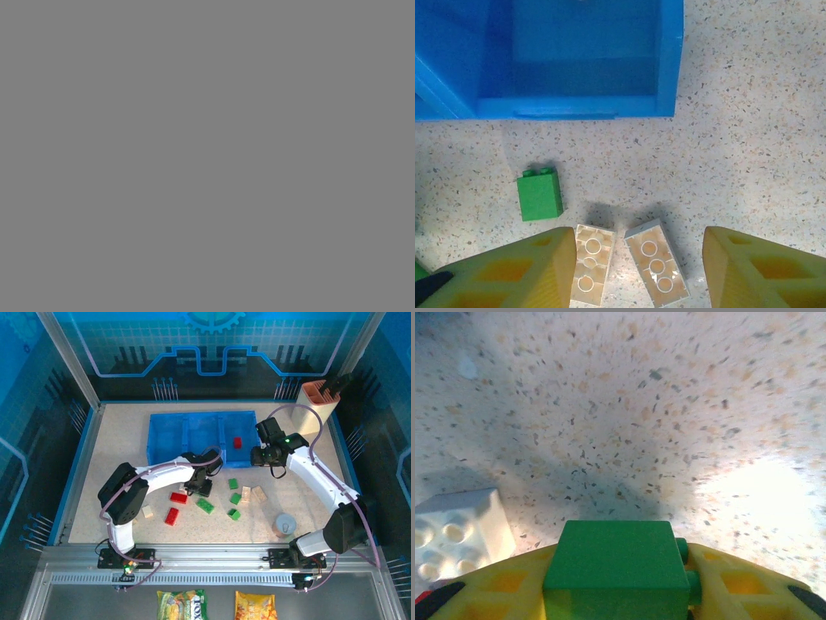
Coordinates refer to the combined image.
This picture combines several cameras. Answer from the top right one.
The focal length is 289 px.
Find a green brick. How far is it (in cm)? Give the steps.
Position in the image: (539, 194)
Endpoints: (518, 196), (560, 190)
Size in the image = √((560 − 518)² + (196 − 190)²) = 42 px
True size ≈ 3.5 cm
Depth = focal length × true size / size in the image = 289 × 3.5 / 42 = 24.1 cm
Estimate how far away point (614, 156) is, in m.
0.254
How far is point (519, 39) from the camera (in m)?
0.253
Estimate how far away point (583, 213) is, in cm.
25.6
